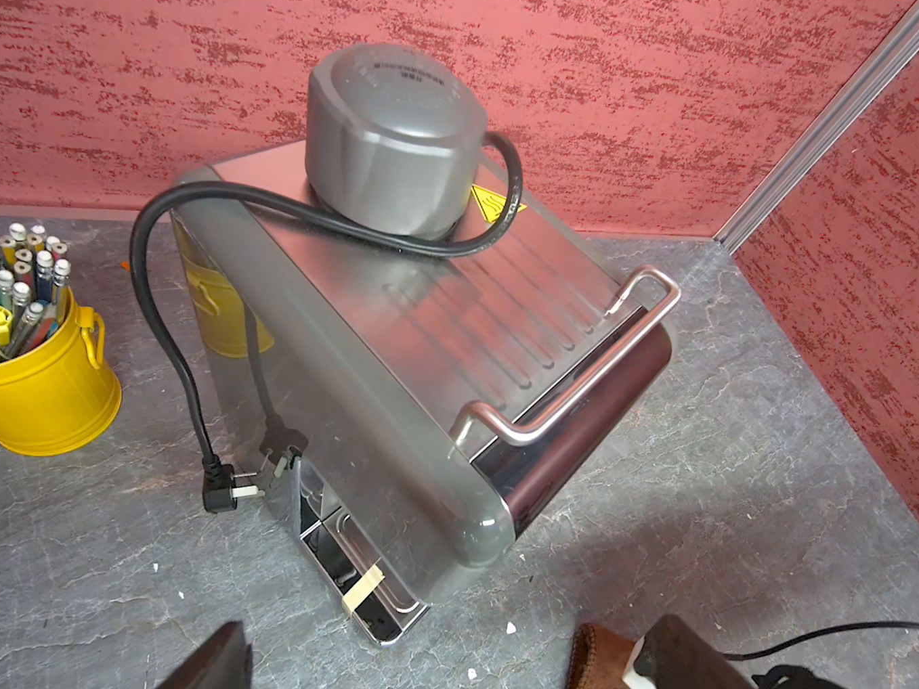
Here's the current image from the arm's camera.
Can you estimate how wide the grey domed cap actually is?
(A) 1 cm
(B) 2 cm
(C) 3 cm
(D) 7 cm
(D)

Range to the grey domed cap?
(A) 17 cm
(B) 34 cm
(A)

